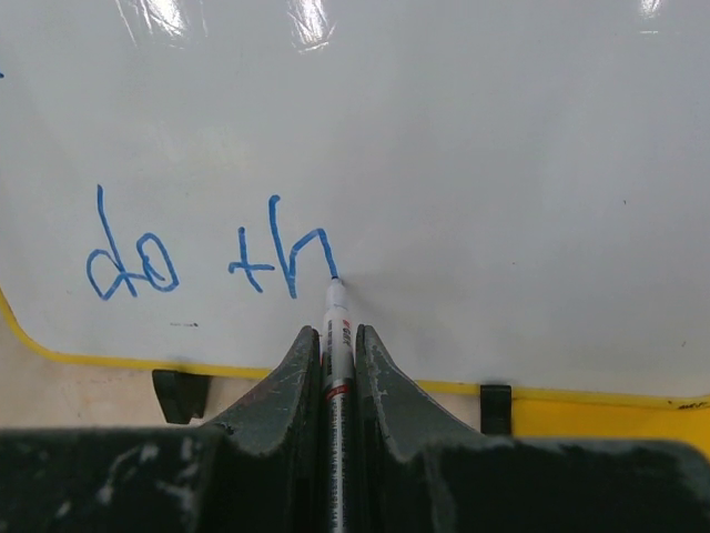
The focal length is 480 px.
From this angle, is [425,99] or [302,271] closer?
[425,99]

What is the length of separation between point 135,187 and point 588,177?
0.17 meters

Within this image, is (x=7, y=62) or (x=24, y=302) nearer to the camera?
(x=7, y=62)

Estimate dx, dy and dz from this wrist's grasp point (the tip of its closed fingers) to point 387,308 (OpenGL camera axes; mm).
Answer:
(17, 4, -54)

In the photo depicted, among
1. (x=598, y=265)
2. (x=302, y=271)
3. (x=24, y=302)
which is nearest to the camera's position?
(x=598, y=265)

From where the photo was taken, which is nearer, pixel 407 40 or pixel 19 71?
pixel 407 40

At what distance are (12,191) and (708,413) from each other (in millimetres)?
313

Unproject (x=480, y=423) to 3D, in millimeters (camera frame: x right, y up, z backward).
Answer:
(56, -70, -212)

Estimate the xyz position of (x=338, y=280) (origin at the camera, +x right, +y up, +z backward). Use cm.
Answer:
(-0.7, -0.6, -19.8)

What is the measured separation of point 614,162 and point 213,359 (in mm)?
192

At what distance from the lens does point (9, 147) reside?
20.2 cm

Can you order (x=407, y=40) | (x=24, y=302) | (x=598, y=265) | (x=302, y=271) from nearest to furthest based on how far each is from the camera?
(x=407, y=40), (x=598, y=265), (x=302, y=271), (x=24, y=302)

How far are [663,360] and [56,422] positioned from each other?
313 mm

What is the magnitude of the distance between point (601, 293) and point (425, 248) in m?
0.07

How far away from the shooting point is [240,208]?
19.4 cm

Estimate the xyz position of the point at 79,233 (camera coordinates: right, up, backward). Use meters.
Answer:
(-0.125, 0.015, -0.217)

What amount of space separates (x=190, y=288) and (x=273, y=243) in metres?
0.05

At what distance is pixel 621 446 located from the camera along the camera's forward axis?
33 millimetres

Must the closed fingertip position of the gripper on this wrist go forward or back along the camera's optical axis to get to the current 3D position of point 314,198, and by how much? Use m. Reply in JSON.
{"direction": "forward", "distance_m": 0.037}

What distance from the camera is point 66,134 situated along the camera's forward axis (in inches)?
7.64

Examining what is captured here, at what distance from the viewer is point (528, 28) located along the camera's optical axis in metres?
0.14

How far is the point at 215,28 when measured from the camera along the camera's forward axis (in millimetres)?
163

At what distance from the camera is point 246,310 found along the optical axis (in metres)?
0.22

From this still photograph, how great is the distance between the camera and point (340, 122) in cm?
17.0

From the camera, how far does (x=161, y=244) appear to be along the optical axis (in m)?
0.21

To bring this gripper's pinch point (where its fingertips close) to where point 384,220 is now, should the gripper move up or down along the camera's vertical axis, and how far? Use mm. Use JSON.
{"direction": "up", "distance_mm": 39}

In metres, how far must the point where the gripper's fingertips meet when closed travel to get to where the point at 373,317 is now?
0.06
